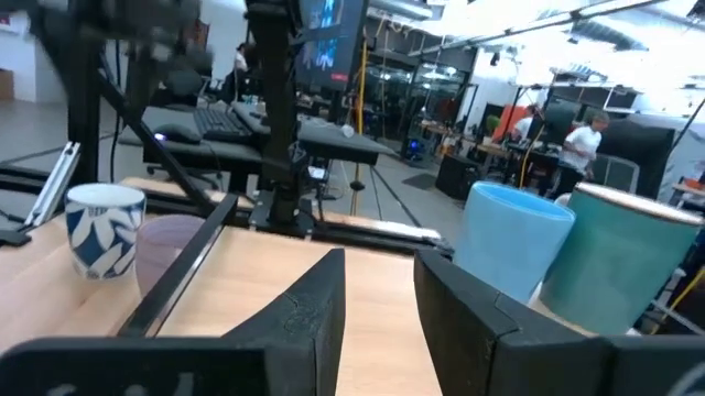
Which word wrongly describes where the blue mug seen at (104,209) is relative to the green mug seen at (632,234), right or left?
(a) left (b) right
b

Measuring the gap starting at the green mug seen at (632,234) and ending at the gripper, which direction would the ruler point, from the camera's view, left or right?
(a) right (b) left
b

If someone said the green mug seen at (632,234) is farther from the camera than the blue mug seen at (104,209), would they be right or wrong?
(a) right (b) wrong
b

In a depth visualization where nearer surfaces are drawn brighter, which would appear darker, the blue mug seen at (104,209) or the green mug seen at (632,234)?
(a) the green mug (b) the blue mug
b

